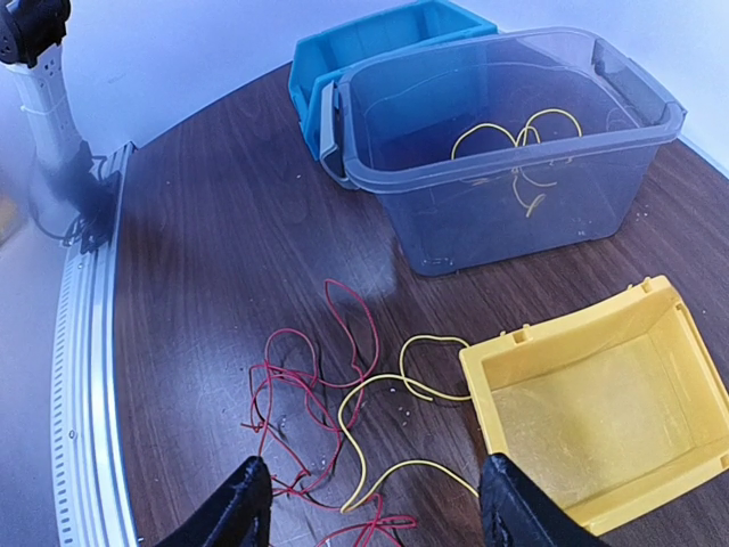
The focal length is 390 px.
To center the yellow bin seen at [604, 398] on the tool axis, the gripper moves 16.4 cm right and 8.8 cm down.
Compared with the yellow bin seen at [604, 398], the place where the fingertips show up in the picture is lower.
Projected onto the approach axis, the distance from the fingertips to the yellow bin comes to 11.3 cm.
